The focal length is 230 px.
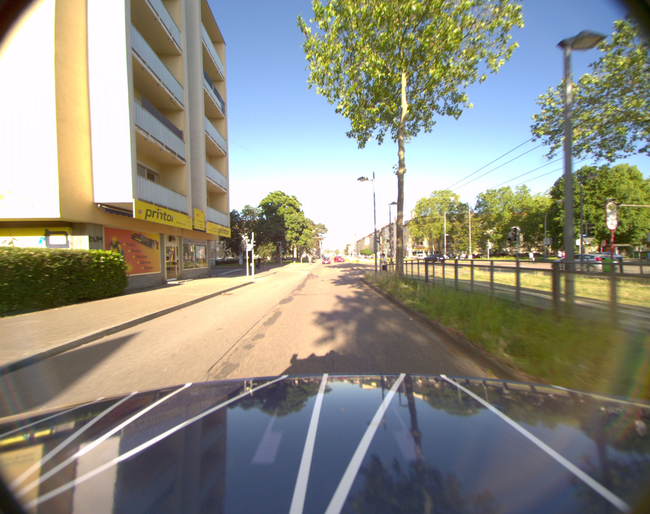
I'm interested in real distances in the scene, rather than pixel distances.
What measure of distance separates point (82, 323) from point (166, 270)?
839 centimetres

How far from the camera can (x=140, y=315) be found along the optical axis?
6.61 m

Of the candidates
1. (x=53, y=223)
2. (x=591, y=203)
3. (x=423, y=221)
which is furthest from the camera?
(x=423, y=221)

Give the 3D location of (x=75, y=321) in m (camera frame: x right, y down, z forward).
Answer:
(-6.44, 1.59, 5.86)

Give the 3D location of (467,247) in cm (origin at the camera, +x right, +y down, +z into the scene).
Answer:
(3375, -286, 5445)

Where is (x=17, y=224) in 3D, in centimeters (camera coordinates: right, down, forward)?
(-1100, -124, 812)

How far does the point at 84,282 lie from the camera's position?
25.1 ft

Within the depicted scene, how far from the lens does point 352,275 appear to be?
18.2 m

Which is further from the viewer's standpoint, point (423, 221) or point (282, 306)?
point (423, 221)

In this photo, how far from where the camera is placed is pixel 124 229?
1025 cm

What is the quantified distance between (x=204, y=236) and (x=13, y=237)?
909 cm

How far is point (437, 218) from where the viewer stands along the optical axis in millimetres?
67249

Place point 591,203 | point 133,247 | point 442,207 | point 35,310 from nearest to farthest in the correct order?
point 35,310 < point 133,247 < point 591,203 < point 442,207

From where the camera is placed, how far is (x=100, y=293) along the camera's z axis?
8187 mm

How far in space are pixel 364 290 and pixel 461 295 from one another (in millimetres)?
5706

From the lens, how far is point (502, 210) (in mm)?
56167

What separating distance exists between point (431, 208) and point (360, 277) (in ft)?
198

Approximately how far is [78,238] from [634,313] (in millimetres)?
17629

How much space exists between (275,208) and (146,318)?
123 feet

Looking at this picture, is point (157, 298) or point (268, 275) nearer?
point (157, 298)

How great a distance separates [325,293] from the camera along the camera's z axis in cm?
1027

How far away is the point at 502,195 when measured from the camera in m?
57.5

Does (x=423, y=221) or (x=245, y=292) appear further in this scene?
(x=423, y=221)
